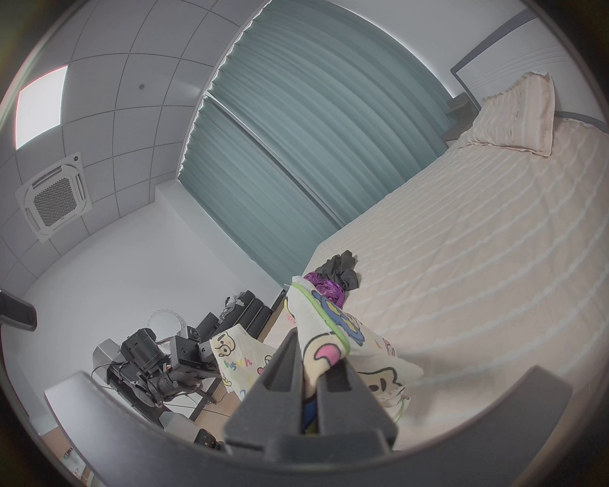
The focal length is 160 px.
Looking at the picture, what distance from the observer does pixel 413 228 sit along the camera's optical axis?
627 millimetres

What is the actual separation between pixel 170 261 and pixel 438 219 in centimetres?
303.0

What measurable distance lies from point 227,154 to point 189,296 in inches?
81.69

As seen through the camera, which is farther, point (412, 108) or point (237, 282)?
point (237, 282)

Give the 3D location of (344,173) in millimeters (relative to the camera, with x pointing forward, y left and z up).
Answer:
(1547, -410, 701)

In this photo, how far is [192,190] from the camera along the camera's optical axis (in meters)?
2.40

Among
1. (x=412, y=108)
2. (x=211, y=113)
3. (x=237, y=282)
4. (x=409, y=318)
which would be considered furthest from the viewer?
(x=237, y=282)

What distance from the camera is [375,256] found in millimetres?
719

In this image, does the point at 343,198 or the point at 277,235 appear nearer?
the point at 343,198

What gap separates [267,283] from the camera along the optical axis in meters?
2.67

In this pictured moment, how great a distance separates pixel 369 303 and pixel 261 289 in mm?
2293

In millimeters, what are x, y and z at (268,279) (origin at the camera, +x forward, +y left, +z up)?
(2719, 597, -620)

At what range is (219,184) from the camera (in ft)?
7.03

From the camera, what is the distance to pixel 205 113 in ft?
5.35

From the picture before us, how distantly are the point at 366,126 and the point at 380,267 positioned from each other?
1.35 metres

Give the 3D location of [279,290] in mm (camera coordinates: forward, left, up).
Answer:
(2748, 413, -819)

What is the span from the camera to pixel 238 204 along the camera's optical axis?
2.21 m

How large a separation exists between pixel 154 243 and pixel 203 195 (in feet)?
3.66

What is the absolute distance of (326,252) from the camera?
4.495 ft

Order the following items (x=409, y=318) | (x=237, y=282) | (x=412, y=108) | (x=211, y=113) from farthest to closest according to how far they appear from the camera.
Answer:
(x=237, y=282), (x=211, y=113), (x=412, y=108), (x=409, y=318)

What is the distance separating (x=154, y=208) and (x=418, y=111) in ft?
12.61

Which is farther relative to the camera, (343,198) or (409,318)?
(343,198)

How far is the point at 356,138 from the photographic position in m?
1.33
